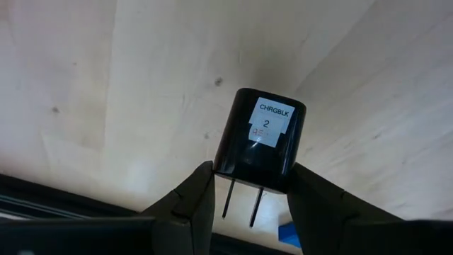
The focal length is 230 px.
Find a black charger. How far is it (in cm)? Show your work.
Position in the image: (257, 151)
Edge pixels: (218, 148), (291, 168)
Apparent size = √((291 − 218)² + (168 − 148)²) = 76 px
Actual size ≈ 3.1 cm
Depth = focal length × actual size ÷ apparent size = 230 × 3.1 ÷ 76 = 9.4 cm
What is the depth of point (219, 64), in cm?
12.2
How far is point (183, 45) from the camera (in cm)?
11.6
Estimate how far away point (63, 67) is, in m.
0.135
